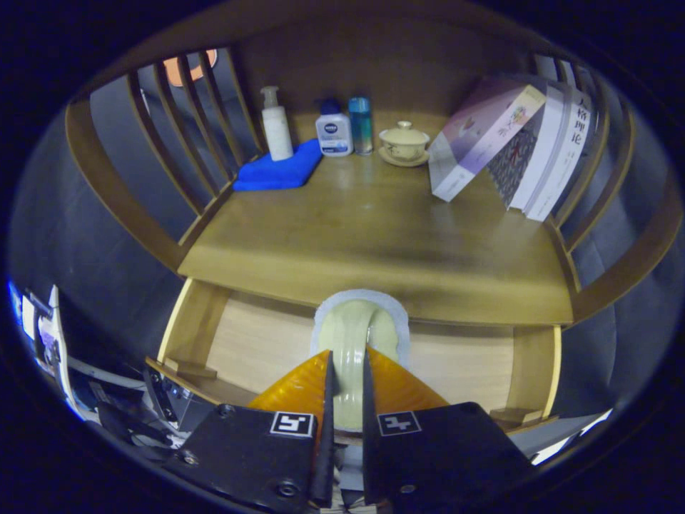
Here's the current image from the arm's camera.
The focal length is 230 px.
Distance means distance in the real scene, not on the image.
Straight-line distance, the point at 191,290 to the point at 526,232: 47.0 cm.
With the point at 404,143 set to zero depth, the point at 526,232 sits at -6.1 cm.
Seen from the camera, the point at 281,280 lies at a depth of 23.4 cm.
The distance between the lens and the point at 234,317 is 33.2 cm.
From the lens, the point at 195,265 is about 26.2 cm away.
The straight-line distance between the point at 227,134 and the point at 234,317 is 35.1 cm.
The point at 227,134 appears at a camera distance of 29.7 cm.
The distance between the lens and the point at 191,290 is 26.9 cm.
